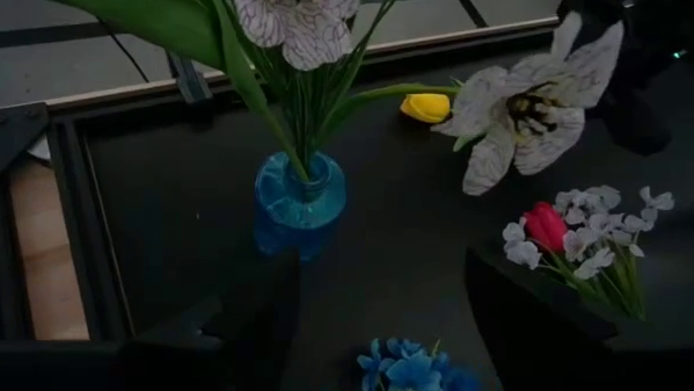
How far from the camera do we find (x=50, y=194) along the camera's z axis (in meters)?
0.28

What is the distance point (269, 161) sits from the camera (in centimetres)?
24.8

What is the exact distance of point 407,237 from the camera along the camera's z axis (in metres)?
0.34

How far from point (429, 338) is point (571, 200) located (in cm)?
20.3

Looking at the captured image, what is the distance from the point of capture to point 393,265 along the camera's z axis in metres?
0.33

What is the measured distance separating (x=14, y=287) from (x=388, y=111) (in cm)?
34.2

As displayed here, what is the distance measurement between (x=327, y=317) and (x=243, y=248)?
87 millimetres

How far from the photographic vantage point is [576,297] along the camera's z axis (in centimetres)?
7.1

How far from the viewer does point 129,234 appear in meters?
0.29

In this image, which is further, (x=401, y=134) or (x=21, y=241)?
(x=401, y=134)

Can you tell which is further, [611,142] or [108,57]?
[108,57]

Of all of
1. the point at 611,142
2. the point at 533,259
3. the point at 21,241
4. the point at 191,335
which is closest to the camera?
the point at 191,335

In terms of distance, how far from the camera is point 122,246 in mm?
285

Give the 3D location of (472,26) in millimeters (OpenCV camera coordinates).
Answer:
(645, -872, 1925)

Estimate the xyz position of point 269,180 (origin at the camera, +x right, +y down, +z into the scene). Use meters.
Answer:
(-0.050, -0.010, 0.242)

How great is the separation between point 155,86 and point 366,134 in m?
0.20

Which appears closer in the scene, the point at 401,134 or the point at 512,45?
the point at 401,134

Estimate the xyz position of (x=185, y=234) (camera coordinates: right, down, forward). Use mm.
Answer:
(-129, 32, 299)

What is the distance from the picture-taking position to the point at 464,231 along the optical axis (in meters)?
0.36

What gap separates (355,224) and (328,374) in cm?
12.5

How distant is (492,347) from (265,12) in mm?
136

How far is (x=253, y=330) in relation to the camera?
0.07m

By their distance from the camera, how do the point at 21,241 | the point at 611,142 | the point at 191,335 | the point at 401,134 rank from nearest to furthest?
the point at 191,335 → the point at 21,241 → the point at 401,134 → the point at 611,142
